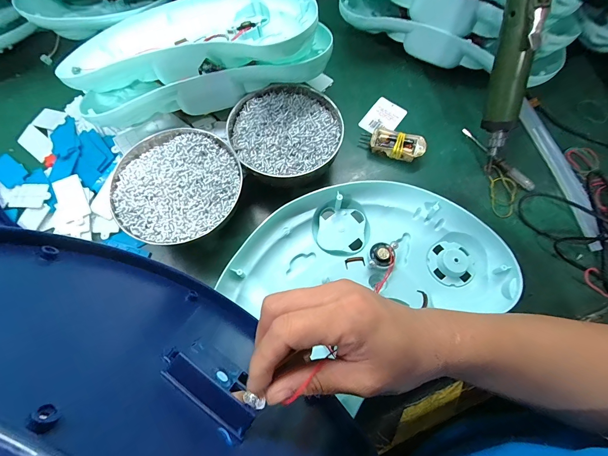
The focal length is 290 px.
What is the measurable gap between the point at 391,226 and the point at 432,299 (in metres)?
0.095

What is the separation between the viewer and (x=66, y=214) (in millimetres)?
382

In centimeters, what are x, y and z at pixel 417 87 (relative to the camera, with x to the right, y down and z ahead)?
(17.6, -21.7, 45.5)

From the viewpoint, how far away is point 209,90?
376mm

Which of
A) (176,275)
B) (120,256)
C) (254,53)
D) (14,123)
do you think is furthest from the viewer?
(14,123)

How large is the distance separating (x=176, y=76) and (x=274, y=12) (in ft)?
0.573

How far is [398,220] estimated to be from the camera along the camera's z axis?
0.362 meters

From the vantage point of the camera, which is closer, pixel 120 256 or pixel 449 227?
pixel 120 256

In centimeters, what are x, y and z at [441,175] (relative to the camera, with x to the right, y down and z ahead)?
(20.0, -7.6, 42.7)

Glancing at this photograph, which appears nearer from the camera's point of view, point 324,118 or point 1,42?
point 324,118

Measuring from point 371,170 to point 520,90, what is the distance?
19.8cm

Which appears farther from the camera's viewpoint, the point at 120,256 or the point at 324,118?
the point at 324,118

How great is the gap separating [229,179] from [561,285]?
1.427 feet

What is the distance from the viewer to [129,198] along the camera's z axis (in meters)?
0.339

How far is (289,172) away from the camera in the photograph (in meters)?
0.366

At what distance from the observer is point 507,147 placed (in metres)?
0.433

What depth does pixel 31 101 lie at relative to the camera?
1.455 ft

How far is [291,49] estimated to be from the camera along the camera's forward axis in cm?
32.2

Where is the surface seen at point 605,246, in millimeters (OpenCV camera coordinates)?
(371, 23, 361)

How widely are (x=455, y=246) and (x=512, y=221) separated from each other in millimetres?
115

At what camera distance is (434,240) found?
1.165 ft

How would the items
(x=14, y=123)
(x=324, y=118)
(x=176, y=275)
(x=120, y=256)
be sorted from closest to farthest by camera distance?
(x=120, y=256) < (x=176, y=275) < (x=324, y=118) < (x=14, y=123)

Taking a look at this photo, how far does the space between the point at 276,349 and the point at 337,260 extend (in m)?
0.192
